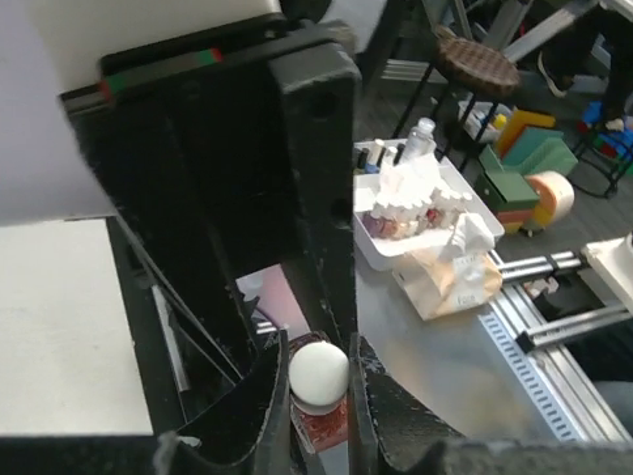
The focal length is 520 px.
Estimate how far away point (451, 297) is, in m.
0.761
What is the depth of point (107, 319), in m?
0.626
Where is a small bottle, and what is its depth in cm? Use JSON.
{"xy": [420, 135], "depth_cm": 91.0}
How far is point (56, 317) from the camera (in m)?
0.608
